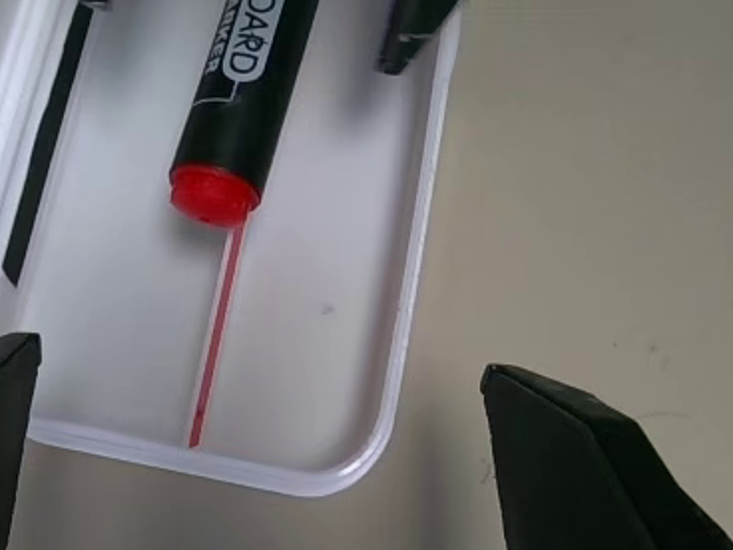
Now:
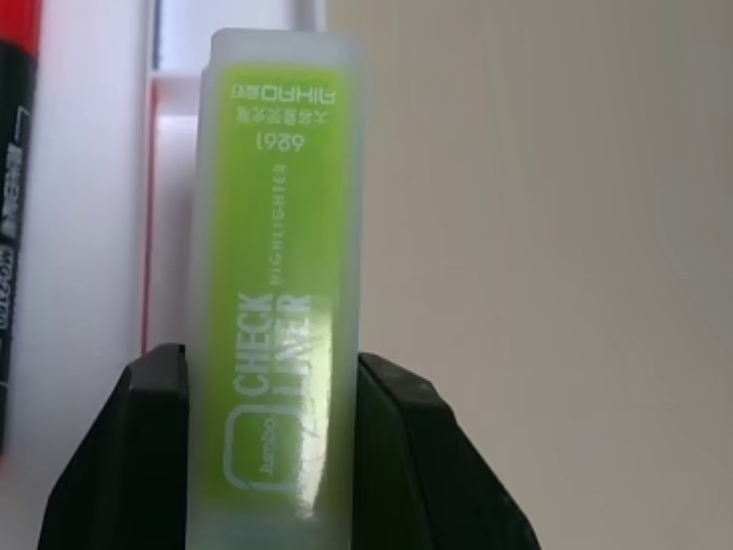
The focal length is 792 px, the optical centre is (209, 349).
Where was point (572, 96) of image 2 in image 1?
out of view
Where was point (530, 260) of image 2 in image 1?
[603, 53]
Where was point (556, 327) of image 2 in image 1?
[628, 112]
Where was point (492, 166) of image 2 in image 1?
out of view
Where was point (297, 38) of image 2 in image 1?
out of view
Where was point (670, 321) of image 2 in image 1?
out of view
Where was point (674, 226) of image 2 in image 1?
out of view
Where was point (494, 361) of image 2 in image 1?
[565, 144]
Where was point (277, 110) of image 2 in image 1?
out of view
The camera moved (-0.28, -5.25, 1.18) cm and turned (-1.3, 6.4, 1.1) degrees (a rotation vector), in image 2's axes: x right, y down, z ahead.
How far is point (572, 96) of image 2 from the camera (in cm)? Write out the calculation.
Match in image 1: out of view, so can't triangulate
Estimated depth: about 17.9 cm
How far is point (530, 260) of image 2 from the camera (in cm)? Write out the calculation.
Match in image 1: (603, 53)
Lens distortion: small
With the camera's turn undone = (603, 53) rotated by (1.3, -6.4, -1.1) degrees = (495, 40)
Shift in y = 40 - 260 = -220 px
Pixels from centre = 40 - 349 = -309 px
Depth = (focal length * move down - pixels from centre * move ahead) / shift = (792 * (-5.25) - (-309) * 1.18) / (-220) = (-4158 - (-364.62)) / (-220) = -3793.38 / (-220) = 17.2 cm
